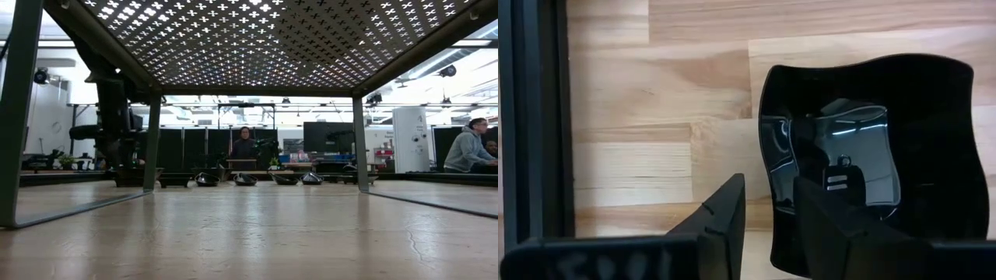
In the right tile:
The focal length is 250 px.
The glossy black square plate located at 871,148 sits 54mm from the gripper's fingertips.
